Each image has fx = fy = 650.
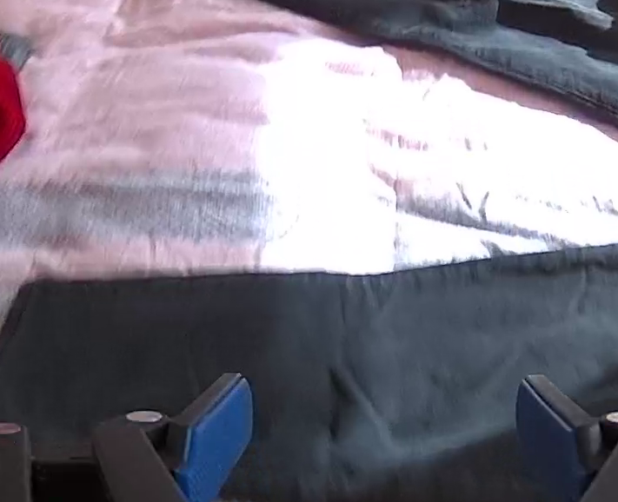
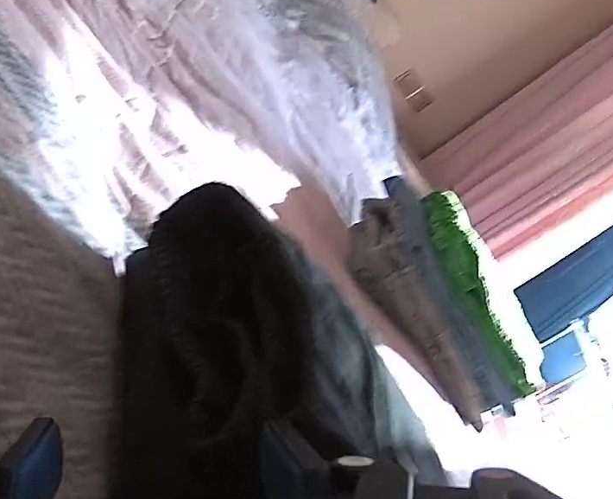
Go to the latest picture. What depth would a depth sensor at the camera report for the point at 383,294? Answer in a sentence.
The camera is separated from the point at 383,294 by 80.3cm.
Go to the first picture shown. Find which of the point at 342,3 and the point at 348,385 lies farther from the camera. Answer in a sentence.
Seen from the camera, of the point at 342,3 and the point at 348,385 the further one is the point at 342,3.
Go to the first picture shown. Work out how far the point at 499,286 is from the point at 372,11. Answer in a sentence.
Measured in 3D, the distance from the point at 499,286 to the point at 372,11 is 31.3cm.
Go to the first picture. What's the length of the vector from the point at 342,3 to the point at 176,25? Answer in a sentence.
Measured in 3D, the distance from the point at 342,3 to the point at 176,25 is 17.2cm.
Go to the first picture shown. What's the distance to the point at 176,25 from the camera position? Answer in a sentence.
Seen from the camera, the point at 176,25 lies at a depth of 62.9cm.
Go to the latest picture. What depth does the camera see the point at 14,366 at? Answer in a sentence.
From the lens, the point at 14,366 is about 18.6cm away.
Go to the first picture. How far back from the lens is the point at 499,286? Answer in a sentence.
The point at 499,286 lies at roughly 41.0cm from the camera.
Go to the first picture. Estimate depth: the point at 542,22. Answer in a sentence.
The estimated depth of the point at 542,22 from the camera is 54.8cm.
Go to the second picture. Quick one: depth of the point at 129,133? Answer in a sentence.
Along the camera's viewing axis, the point at 129,133 is 45.7cm out.
